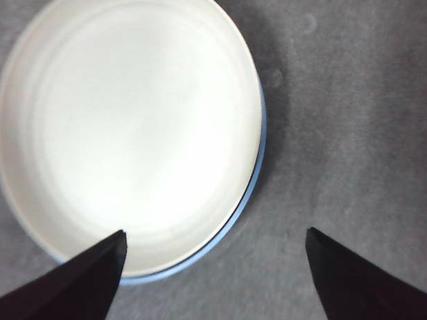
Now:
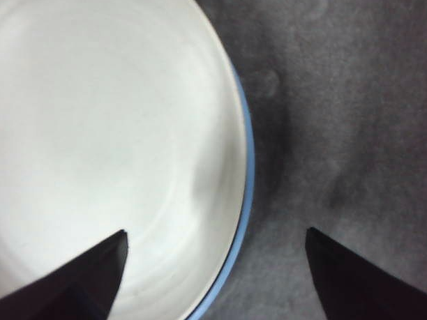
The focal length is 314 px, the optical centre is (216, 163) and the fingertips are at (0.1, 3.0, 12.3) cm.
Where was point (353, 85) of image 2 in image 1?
[333, 79]
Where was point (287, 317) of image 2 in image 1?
[285, 244]
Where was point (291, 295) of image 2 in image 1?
[289, 228]
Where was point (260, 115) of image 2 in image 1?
[268, 100]
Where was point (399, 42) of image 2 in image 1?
[365, 50]
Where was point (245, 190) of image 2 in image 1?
[258, 155]
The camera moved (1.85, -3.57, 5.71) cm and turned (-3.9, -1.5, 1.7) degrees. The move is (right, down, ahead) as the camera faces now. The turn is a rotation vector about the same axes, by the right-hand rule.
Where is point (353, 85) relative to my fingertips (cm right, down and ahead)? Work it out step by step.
In image 1: (333, 79)
Lens distortion: small
With the camera's turn undone = (333, 79) rotated by (3.9, 1.5, -1.7) degrees = (342, 51)
Parallax in y = 51 - 85 = -34 px
Pixels from centre = 51 - 163 = -112 px
Depth = (focal length * move down - pixels from centre * move ahead) / parallax = (314 * (-3.57) - (-112) * 5.71) / (-34) = (-1120.98 - (-639.52)) / (-34) = -481.46 / (-34) = 14.2 cm
Right of the camera = (x - centre x) * depth / focal length = (353 - 216) * 14.2 / 314 = 6.2 cm
Down from the camera = (y - centre y) * depth / focal length = (85 - 163) * 14.2 / 314 = -3.5 cm
From the fingertips = (right, down, depth) - fingertips = (6.2, -3.5, 14.2) - (0.1, 3.0, 12.3) = (6.1, -6.5, 1.9) cm
Between the fingers? no
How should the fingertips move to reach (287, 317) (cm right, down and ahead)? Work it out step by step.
In image 1: (285, 244)
Lens distortion: small
With the camera's turn undone = (285, 244) rotated by (3.9, 1.5, -1.7) degrees = (295, 220)
Parallax in y = 220 - 317 = -97 px
Pixels from centre = 220 - 163 = 57 px
Depth = (focal length * move down - pixels from centre * move ahead) / parallax = (314 * (-3.57) - 57 * 5.71) / (-97) = (-1120.98 - 325.47) / (-97) = -1446.45 / (-97) = 14.9 cm
Right of the camera = (x - centre x) * depth / focal length = (287 - 216) * 14.9 / 314 = 3.4 cm
Down from the camera = (y - centre y) * depth / focal length = (317 - 163) * 14.9 / 314 = 7.3 cm
From the fingertips = (right, down, depth) - fingertips = (3.4, 7.3, 14.9) - (0.1, 3.0, 12.3) = (3.3, 4.3, 2.6) cm
Between the fingers? no
